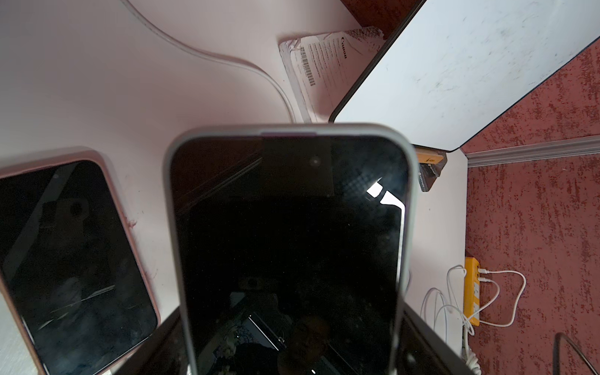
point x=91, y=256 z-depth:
18.6cm.
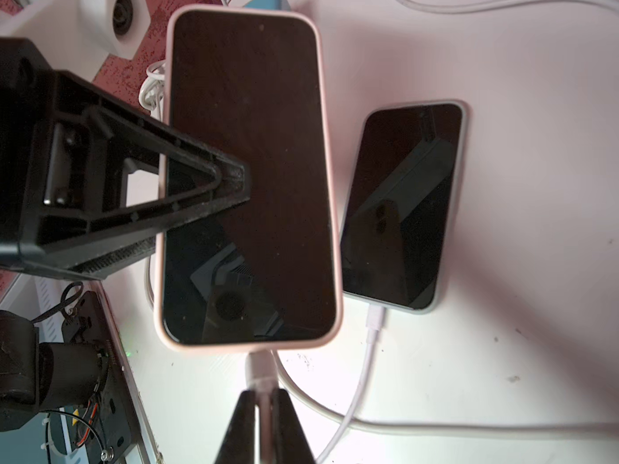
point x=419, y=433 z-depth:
20.0cm.
